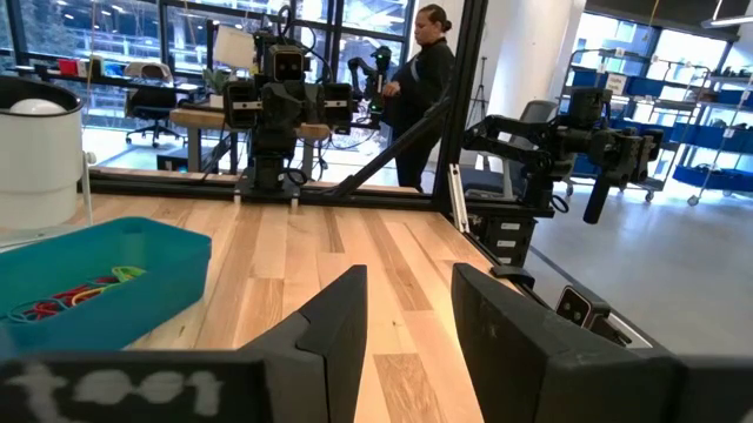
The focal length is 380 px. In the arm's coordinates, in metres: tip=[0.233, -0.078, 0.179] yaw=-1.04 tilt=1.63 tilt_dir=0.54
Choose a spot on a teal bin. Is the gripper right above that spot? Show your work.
Teal bin: pixel (51, 266)
Spot straight below the gripper: below the image
Gap right in the image ≈ -0.322 m
Gap up in the image ≈ 0.245 m
Image right, in the arm's axes = (cos(yaw), sin(yaw)) = (cos(-1.04), sin(-1.04)) = (0.506, -0.862)
Image up, in the arm's axes = (-sin(yaw), cos(yaw)) = (0.862, 0.506)
Move = gap right * image right + gap up * image up = -0.322 * (0.506, -0.862) + 0.245 * (0.862, 0.506) = (0.048, 0.402) m
Goal = tip + move = (0.233, -0.078) + (0.048, 0.402) = (0.281, 0.324) m
Length of the move = sqrt(0.048^2 + 0.402^2) = 0.405 m
Lined up (within 0.02 m)? 0.405 >= 0.02, so no
